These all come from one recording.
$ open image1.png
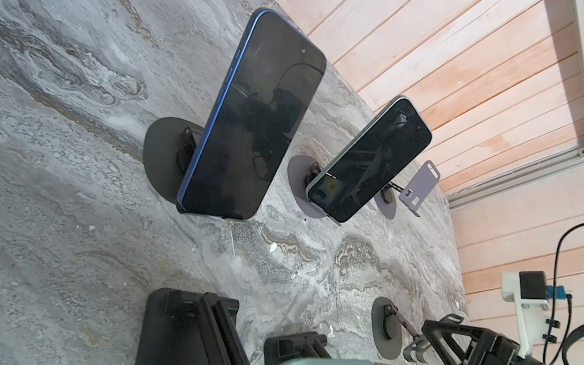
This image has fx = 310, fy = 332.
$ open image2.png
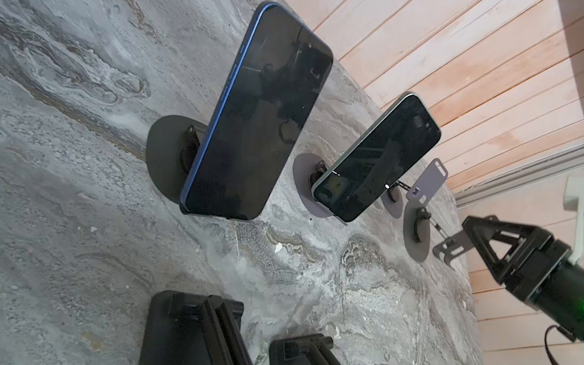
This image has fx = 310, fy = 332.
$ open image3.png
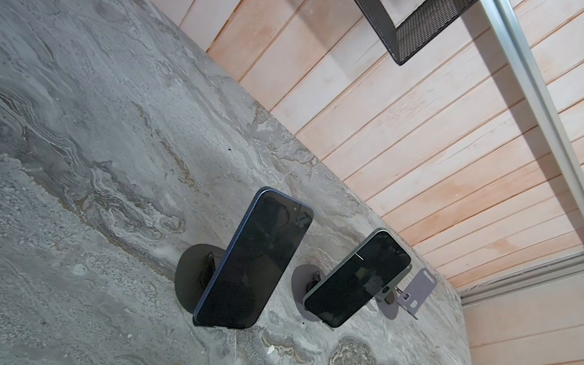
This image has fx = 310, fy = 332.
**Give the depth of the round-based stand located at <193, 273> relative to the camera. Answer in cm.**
36

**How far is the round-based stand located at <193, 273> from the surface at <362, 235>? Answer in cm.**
36

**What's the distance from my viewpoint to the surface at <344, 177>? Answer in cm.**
67

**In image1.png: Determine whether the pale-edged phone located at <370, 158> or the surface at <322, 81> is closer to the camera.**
pale-edged phone located at <370, 158>

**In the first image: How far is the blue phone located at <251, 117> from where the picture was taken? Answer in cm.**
24

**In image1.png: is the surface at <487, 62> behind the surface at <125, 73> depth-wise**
Yes.

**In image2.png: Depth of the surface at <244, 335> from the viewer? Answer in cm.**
26

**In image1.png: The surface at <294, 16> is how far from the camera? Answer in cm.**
54

